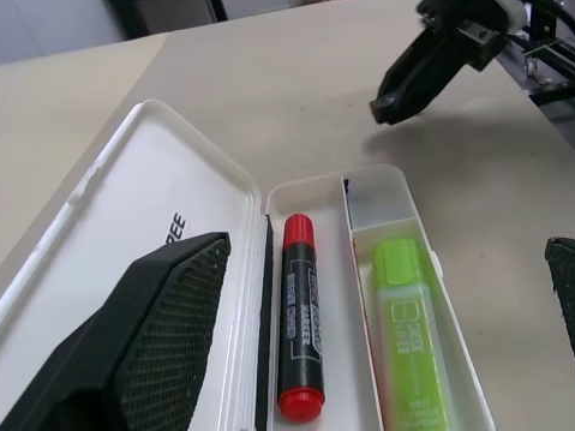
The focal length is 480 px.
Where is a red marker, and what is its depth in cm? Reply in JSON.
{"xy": [300, 352], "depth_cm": 19.6}
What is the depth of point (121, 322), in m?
0.065
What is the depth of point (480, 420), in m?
0.165
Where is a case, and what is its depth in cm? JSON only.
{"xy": [159, 186], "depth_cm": 22.7}
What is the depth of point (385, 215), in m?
0.278
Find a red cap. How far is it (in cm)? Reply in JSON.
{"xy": [300, 402], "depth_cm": 18.2}
